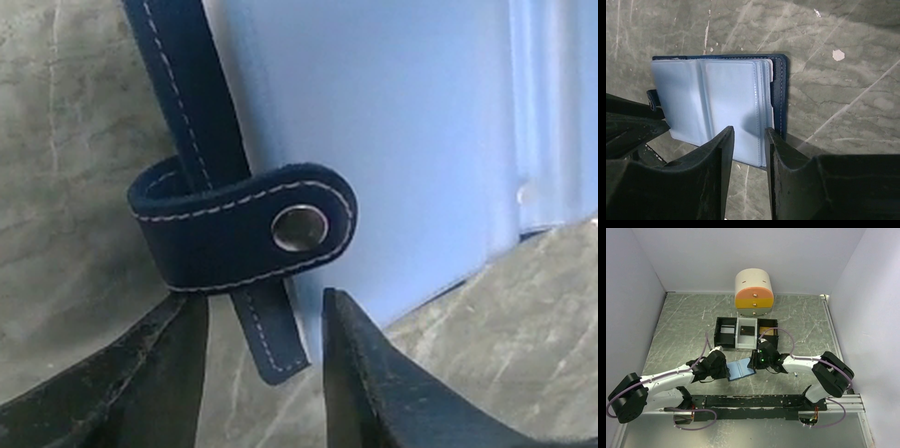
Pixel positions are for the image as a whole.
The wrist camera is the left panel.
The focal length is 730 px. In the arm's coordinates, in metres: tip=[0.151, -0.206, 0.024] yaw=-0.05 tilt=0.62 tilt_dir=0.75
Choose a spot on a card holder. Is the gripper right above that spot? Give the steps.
Card holder: pixel (442, 50)
Where the gripper would land: (297, 309)
Gap right in the picture ≈ 0.031 m
Gap up in the picture ≈ 0.051 m
Picture right, in the arm's axes = (cos(yaw), sin(yaw)) = (cos(-0.05), sin(-0.05)) = (0.999, -0.050)
Picture up, in the arm's axes = (-sin(yaw), cos(yaw)) = (0.050, 0.999)
Move = gap right × picture right + gap up × picture up = 0.031 × (0.999, -0.050) + 0.051 × (0.050, 0.999) = (0.034, 0.049) m
New position = tip + move = (0.151, -0.206) + (0.034, 0.049) = (0.185, -0.157) m
Length of the move = √(0.034² + 0.049²) = 0.060 m
Lined up (within 0.02 m)? 0.060 ≥ 0.02, so no
